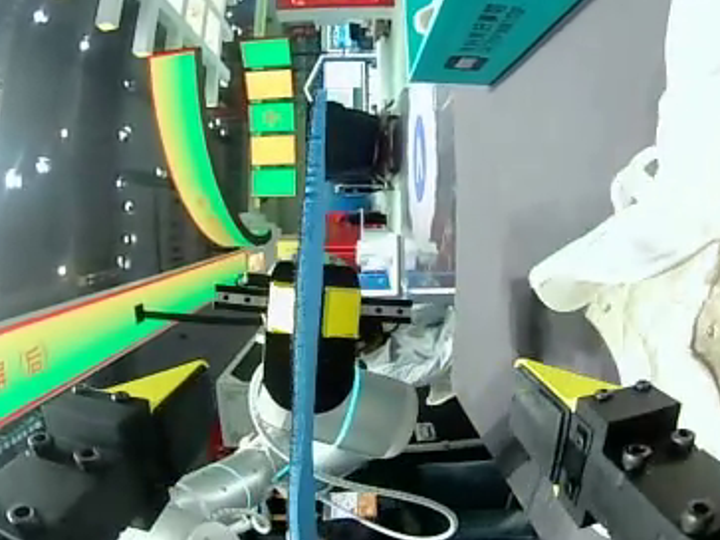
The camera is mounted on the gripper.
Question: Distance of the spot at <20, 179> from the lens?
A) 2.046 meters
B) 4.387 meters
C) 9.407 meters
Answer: B

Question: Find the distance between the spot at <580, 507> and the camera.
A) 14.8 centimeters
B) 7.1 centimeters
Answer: B

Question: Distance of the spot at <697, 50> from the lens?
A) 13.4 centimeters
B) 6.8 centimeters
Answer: A

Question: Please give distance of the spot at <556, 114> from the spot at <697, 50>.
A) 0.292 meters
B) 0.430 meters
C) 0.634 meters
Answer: A

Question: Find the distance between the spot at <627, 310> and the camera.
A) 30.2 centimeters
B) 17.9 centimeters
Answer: B

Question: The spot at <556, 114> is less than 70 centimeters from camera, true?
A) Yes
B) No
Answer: A

